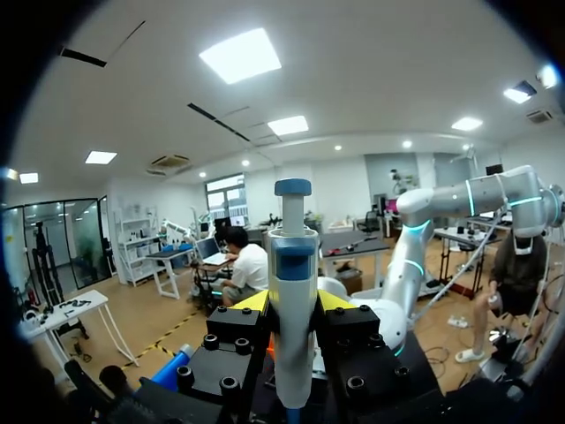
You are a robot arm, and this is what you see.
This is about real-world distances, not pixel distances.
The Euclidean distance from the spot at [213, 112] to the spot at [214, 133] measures 0.70 m.
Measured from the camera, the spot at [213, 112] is 2.03 m away.
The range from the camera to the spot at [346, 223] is 3.67 m.
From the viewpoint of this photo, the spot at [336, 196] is 5.15 m away.
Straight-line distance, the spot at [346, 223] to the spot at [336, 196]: 1.66 m.
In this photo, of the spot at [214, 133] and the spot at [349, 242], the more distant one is the spot at [214, 133].
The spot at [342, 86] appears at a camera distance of 1.80 m.
